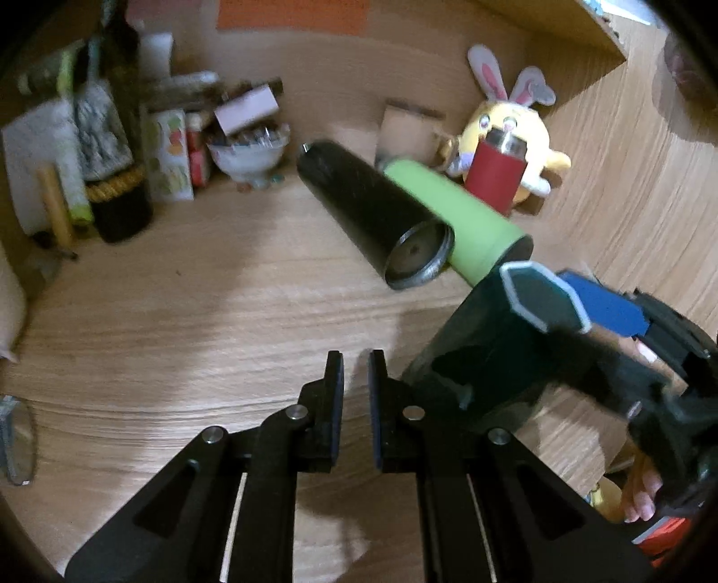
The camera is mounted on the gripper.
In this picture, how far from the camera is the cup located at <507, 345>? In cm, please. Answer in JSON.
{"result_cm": 8}

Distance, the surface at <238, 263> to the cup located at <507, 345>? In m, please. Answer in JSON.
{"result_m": 0.19}

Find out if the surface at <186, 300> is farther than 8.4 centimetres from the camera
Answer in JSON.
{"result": true}

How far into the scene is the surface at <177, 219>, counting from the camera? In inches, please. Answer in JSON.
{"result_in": 9}

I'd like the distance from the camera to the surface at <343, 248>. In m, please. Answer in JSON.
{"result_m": 0.24}

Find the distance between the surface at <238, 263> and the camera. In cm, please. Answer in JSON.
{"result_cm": 20}

